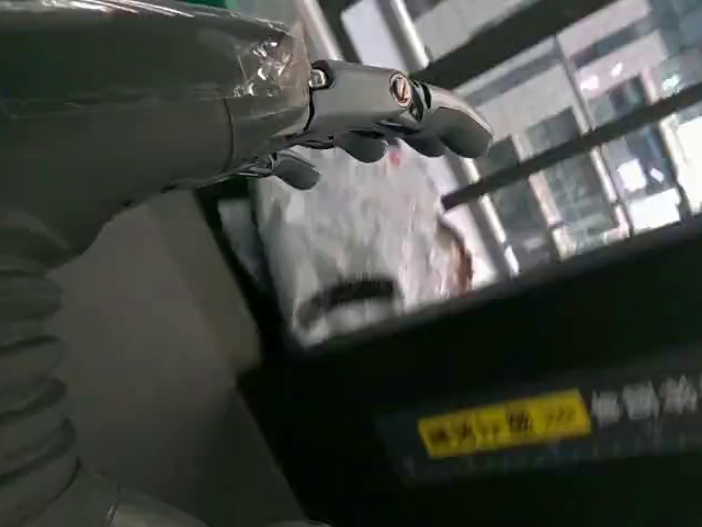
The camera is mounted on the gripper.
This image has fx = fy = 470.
The point at (615, 311) is at a depth of 193 millimetres.
The 3D distance between the point at (179, 492) and the point at (466, 482) comes to 152 millimetres.
The point at (598, 287) and the point at (179, 492) differ in depth, and the closer of them is the point at (598, 287).
The point at (174, 323) is at a depth of 291 millimetres.
The point at (554, 493) appears at a camera distance of 227 millimetres.
Measured point to point, the point at (591, 366) and the point at (598, 287) are 37 millimetres apart.
